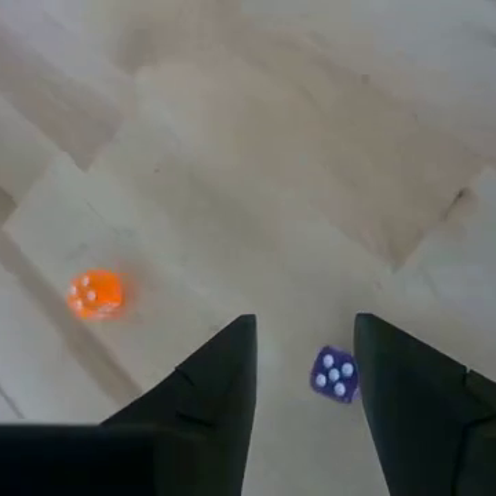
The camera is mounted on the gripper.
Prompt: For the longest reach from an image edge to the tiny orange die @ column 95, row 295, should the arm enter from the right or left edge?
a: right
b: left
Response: a

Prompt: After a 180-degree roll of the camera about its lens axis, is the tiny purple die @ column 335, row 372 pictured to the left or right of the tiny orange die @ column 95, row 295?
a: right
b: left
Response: b

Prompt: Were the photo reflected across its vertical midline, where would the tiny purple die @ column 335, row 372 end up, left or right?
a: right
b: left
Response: b

